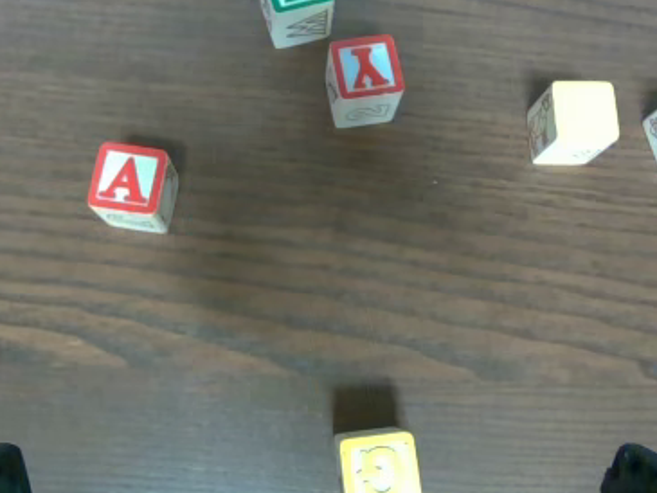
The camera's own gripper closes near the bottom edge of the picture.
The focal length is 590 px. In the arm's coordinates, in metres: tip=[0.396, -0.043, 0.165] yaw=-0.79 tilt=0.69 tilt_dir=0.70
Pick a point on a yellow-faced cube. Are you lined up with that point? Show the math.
Yellow-faced cube: at (377, 452)
Spot straight below the gripper: (282, 435)
Gap right in the image ≈ 0.037 m
Gap up in the image ≈ -0.005 m
Image right, in the arm's axes = (cos(yaw), sin(yaw)) = (cos(-0.79), sin(-0.79)) = (0.704, -0.710)
Image up, in the arm's axes = (-sin(yaw), cos(yaw)) = (0.710, 0.704)
Move = gap right · image right + gap up · image up = 0.037 · (0.704, -0.710) + (-0.005) · (0.710, 0.704) = (0.022, -0.030) m
New position = tip + move = (0.396, -0.043) + (0.022, -0.030) = (0.418, -0.073) m
Length of the move = √(0.022² + (-0.030)²) = 0.037 m
Lined up (within 0.02 m)? 0.037 ≥ 0.02, so no
